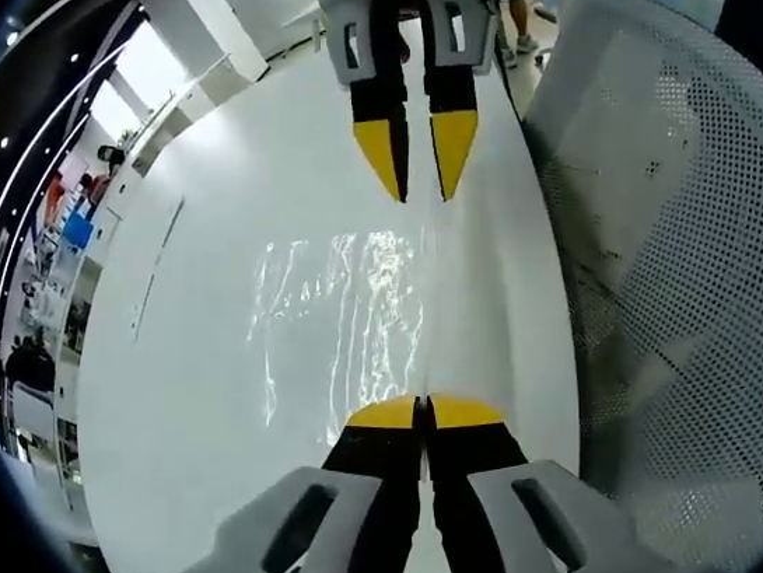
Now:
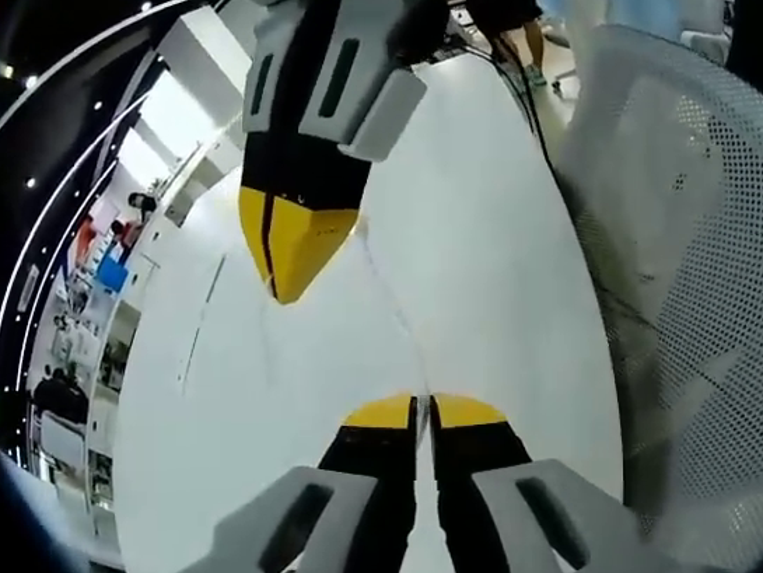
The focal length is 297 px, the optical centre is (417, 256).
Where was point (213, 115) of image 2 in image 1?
[188, 65]
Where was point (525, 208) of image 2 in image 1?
[488, 161]
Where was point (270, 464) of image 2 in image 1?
[215, 418]
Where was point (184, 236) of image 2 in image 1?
[148, 186]
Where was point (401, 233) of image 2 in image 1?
[357, 179]
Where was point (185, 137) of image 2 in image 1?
[158, 88]
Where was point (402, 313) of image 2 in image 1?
[350, 259]
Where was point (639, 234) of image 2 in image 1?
[607, 198]
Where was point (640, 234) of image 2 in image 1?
[608, 199]
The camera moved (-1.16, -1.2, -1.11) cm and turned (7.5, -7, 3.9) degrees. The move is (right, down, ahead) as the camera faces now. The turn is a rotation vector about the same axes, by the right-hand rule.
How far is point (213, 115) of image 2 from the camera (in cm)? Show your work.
Same point in image 1: (188, 65)
Lens distortion: too large to triangulate
Depth ≈ 345.9 cm
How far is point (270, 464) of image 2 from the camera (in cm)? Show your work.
Same point in image 1: (215, 418)
Lens distortion: too large to triangulate
Depth ≈ 21.3 cm
